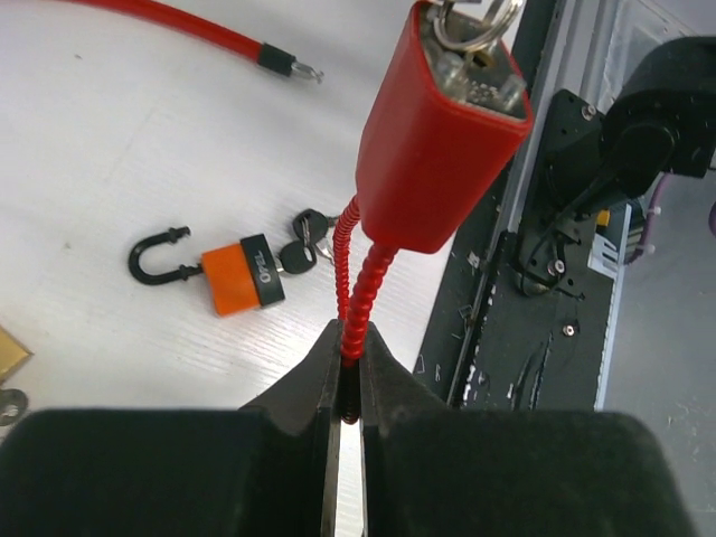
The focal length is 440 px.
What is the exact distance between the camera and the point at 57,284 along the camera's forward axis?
0.251 meters

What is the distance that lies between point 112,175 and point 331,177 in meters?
0.146

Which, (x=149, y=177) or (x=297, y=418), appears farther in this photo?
(x=149, y=177)

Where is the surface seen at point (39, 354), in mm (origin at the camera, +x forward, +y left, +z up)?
(241, 180, -45)

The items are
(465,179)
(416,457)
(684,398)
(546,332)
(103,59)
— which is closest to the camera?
(416,457)

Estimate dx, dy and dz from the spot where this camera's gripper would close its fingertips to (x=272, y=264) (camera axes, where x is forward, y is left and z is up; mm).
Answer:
(123, 51, 25)

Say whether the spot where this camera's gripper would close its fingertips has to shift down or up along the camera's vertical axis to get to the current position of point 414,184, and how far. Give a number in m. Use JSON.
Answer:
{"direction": "up", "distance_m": 0.033}

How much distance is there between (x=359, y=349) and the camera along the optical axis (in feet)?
0.364

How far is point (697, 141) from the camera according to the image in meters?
0.269

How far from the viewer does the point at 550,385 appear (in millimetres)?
346

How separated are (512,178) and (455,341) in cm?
16.6

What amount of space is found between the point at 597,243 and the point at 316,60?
0.975ft

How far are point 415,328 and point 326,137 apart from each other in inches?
6.27

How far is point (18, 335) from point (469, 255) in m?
0.317

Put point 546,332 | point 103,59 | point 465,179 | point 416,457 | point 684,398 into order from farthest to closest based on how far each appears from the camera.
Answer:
point 684,398
point 546,332
point 103,59
point 465,179
point 416,457

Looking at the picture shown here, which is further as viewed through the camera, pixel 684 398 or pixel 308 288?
pixel 684 398

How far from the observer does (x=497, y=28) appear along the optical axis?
6.5 centimetres

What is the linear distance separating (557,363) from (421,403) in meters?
0.315

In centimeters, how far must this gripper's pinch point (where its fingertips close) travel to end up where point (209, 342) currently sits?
15.5

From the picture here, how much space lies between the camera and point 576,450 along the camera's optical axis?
0.106 ft

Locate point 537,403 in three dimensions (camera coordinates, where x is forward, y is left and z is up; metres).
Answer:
(0.338, -0.138, -0.101)

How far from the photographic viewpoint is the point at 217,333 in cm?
27.5

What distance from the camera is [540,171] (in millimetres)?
386

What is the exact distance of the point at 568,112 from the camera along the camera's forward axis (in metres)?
0.415

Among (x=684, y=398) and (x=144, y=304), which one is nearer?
(x=144, y=304)

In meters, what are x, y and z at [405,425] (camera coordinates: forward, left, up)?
(0.036, -0.004, -0.012)

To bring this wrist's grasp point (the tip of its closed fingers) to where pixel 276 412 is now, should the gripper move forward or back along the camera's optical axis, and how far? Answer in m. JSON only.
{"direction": "back", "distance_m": 0.075}
